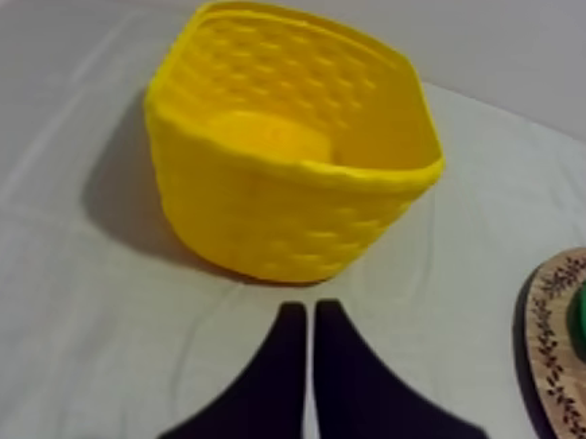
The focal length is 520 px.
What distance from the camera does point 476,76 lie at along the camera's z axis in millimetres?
696

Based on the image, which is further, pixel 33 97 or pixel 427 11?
pixel 427 11

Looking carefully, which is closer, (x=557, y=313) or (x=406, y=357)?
(x=406, y=357)

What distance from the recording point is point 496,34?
0.650 m

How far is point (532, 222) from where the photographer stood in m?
0.529

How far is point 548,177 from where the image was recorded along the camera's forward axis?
615 mm

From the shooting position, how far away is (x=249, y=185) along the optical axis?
0.958 feet

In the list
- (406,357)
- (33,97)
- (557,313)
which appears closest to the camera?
(406,357)

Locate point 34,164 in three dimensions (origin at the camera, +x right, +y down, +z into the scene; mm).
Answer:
(-225, -48, 413)

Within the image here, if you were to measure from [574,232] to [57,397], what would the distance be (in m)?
0.540

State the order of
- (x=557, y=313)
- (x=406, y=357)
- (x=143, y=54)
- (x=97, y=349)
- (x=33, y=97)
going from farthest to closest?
(x=143, y=54)
(x=33, y=97)
(x=557, y=313)
(x=406, y=357)
(x=97, y=349)

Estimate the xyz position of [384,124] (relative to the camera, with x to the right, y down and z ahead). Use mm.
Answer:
(79, -83, 444)

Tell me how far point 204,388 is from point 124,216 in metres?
0.161

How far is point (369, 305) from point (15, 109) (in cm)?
38.5

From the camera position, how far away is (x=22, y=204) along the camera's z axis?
377 mm

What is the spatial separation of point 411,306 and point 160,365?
197mm

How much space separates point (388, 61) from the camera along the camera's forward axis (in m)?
0.452

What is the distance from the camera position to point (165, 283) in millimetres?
356

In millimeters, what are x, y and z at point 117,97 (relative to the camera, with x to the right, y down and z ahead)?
(-182, -127, 512)

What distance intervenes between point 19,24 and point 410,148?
21.13 inches

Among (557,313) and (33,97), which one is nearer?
(557,313)

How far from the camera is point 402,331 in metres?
0.373

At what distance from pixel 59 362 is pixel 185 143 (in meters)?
0.154
